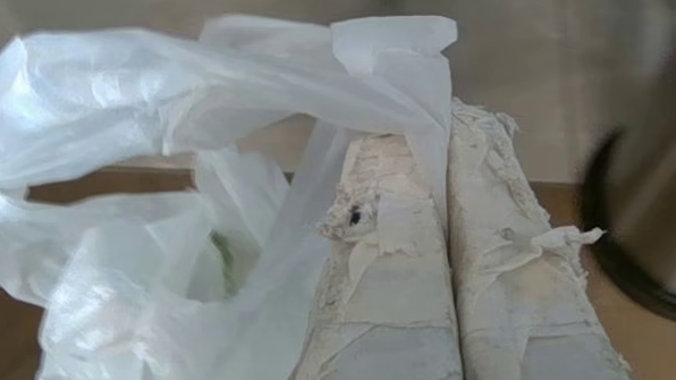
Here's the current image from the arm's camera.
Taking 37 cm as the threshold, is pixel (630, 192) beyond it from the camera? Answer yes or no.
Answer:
yes
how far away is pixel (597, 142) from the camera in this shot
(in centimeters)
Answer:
77.9 cm
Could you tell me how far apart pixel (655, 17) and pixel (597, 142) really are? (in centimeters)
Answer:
19.6 cm
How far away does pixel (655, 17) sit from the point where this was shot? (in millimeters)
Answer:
849 mm
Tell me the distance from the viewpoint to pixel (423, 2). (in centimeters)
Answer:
89.1 cm
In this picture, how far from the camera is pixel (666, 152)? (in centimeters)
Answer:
54.5 cm
